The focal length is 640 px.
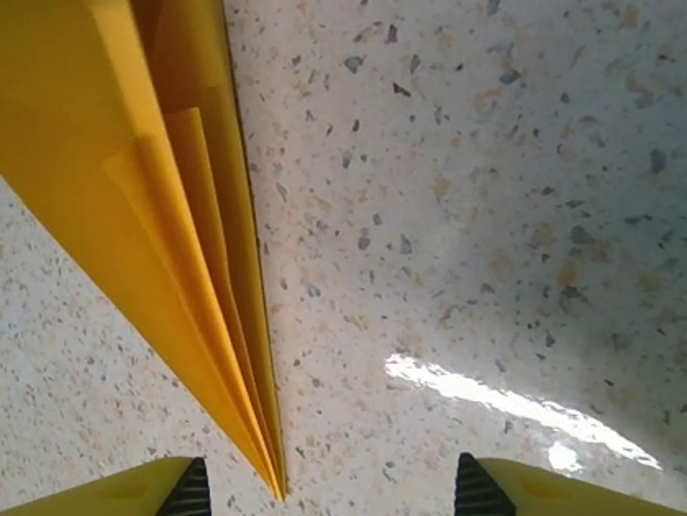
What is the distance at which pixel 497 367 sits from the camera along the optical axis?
0.116m

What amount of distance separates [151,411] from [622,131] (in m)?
0.152

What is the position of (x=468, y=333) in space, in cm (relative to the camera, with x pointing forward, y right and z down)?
(11.8, 2.3, 1.4)

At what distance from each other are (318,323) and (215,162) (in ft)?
0.138

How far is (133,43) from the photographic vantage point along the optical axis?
0.438 feet

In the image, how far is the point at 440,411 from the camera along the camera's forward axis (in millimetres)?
125

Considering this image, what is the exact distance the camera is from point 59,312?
217mm

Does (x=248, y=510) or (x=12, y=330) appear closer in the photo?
(x=248, y=510)

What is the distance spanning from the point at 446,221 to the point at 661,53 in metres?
0.043

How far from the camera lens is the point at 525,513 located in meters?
0.071

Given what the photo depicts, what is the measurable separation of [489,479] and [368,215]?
61 millimetres

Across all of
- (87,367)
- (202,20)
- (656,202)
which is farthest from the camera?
(87,367)

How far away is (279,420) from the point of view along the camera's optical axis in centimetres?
15.5

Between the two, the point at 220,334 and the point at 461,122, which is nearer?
the point at 461,122

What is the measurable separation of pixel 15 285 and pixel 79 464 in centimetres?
7.0

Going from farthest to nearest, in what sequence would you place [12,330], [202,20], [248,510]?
[12,330] → [248,510] → [202,20]

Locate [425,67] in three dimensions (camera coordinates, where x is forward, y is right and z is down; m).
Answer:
(0.113, 0.014, -0.034)

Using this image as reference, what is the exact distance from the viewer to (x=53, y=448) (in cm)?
24.1

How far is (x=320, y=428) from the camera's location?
0.482ft

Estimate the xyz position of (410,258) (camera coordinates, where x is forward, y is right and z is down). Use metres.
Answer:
(0.123, 0.013, 0.000)

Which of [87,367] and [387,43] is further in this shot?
[87,367]

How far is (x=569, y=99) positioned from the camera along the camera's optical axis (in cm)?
9.9
